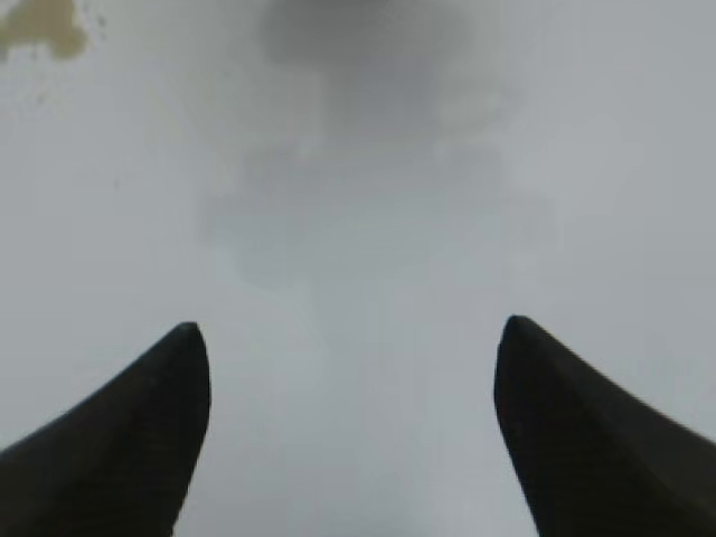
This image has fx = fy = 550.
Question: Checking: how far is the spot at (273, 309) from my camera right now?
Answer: 24.8 centimeters

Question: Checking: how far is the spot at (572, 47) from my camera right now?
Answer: 24.2 centimeters

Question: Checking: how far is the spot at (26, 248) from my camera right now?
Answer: 25.2 centimeters

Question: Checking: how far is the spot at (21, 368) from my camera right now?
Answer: 25.3 centimeters

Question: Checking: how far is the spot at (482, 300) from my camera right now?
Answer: 24.5 centimeters

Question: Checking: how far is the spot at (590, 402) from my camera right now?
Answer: 8.5 centimeters

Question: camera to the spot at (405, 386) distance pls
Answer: 24.7 centimeters

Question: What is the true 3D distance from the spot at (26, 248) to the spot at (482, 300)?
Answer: 20.8 centimeters

